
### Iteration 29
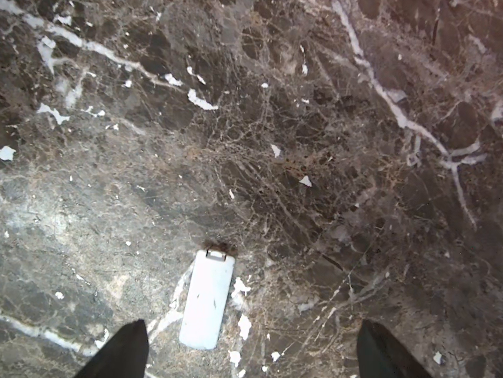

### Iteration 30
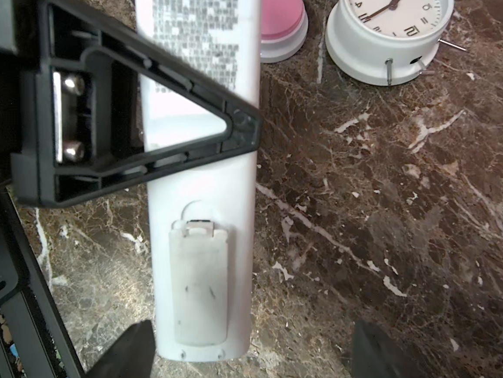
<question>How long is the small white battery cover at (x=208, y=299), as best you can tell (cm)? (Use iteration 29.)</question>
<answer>6.3 centimeters.</answer>
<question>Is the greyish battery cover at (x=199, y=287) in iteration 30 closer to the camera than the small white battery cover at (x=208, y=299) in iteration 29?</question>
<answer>Yes.</answer>
